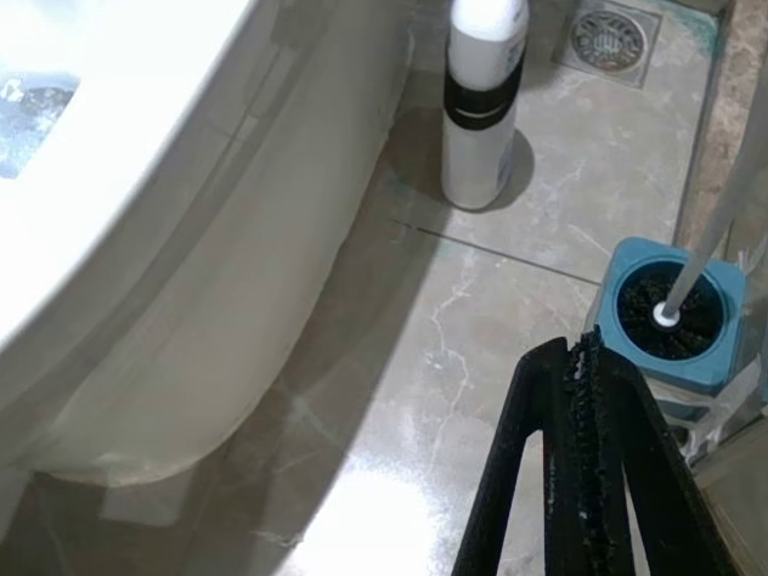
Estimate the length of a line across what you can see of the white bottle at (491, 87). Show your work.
Actual span: about 5.9 cm
Edges: (442, 84), (518, 90)
Span in the image = sqrt((518 - 442)^2 + (90 - 84)^2) = 76 px
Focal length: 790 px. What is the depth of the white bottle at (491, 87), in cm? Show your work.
Depth = focal length * actual span / span in the image = 790 * 5.9 / 76 = 61.3 cm
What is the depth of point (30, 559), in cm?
64.2
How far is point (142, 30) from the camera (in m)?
0.331
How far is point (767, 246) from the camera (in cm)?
75.1
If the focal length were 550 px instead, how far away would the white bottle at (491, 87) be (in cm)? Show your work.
Depth = focal length * actual span / span in the image = 550 * 5.9 / 76 = 42.7 cm
